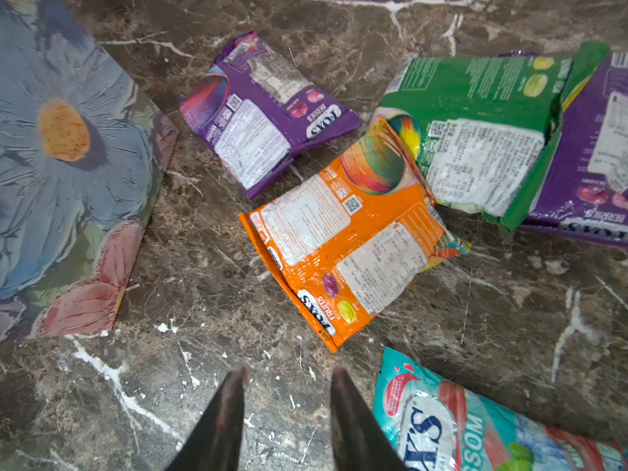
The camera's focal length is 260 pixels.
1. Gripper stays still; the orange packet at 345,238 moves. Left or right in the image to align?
Left
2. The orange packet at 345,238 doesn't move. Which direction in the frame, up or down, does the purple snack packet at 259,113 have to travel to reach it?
Down
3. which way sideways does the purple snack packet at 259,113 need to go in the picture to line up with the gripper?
Right
